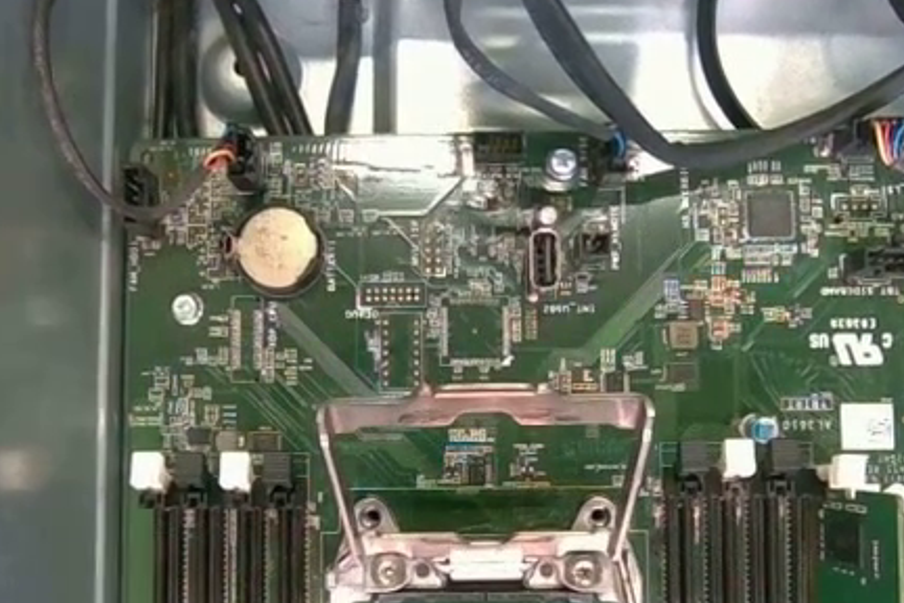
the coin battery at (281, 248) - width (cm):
2
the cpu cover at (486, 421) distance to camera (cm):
21
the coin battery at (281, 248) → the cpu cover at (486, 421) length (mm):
66
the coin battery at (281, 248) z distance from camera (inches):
8
